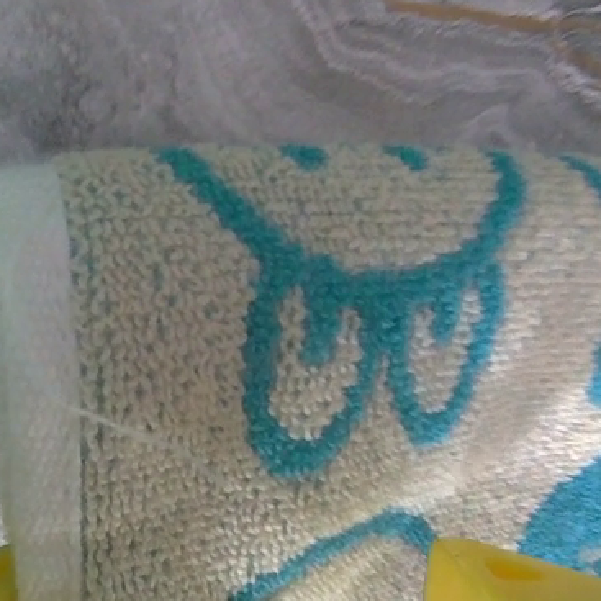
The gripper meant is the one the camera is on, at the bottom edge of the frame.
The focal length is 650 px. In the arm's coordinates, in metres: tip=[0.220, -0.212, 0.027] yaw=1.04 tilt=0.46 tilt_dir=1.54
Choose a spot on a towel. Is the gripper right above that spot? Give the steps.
Towel: at (280, 366)
Spot straight below the gripper: (248, 575)
Offset right in the picture ≈ 0.000 m
Offset up in the picture ≈ 0.034 m
Picture right, in the arm's axes = (cos(yaw), sin(yaw)) = (cos(1.04), sin(1.04)) = (0.506, 0.862)
Picture up, in the arm's axes = (-sin(yaw), cos(yaw)) = (-0.862, 0.506)
Move = offset right × picture right + offset up × picture up = 0.000 × (0.506, 0.862) + 0.034 × (-0.862, 0.506) = (-0.029, 0.017) m
Goal = tip + move = (0.220, -0.212) + (-0.029, 0.017) = (0.191, -0.195) m
Distance to move = √((-0.029)² + 0.017²) = 0.034 m
Lined up (within 0.02 m)? 0.034 ≥ 0.02, so no
